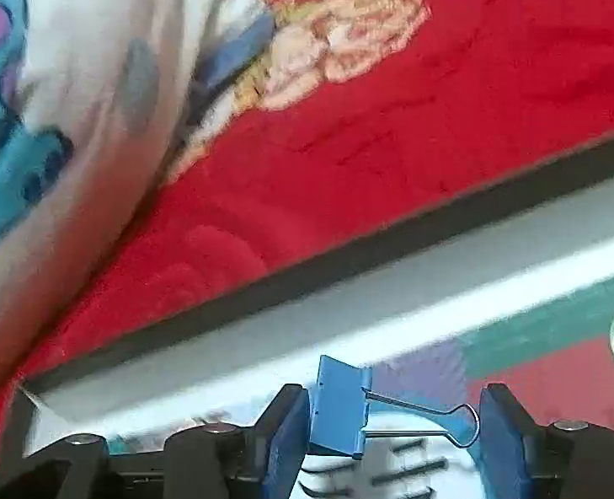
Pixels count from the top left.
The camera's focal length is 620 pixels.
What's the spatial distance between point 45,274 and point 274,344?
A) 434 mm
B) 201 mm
B
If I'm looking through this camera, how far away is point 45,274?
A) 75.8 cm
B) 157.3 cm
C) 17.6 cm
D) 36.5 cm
D
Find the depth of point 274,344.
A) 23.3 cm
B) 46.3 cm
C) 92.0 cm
A
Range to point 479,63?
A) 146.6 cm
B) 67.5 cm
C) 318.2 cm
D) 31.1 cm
D
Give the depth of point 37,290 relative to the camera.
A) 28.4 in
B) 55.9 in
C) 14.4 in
C
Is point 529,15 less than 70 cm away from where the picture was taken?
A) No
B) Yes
B
